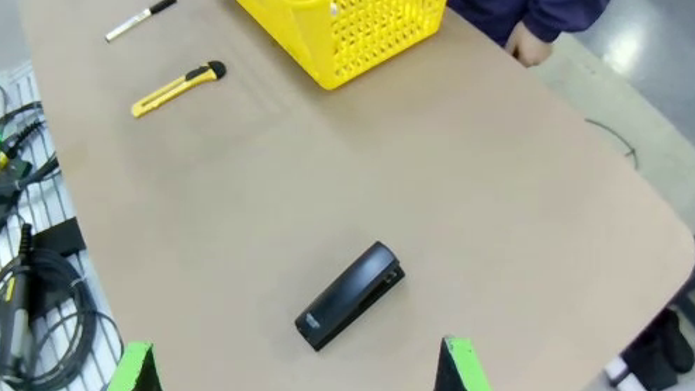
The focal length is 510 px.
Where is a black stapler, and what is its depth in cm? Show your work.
Location: (351, 294)
Endpoints: (303, 336), (395, 255)
Span in the image = sqrt((395 - 303)^2 + (336 - 255)^2) = 123 px
Physical span: about 11.3 cm
Distance from the camera = focal length * physical span / span in the image = 510 * 11.3 / 123 = 46.9 cm
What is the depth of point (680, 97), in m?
1.567
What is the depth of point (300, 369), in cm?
47.7
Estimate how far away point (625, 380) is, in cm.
110.8
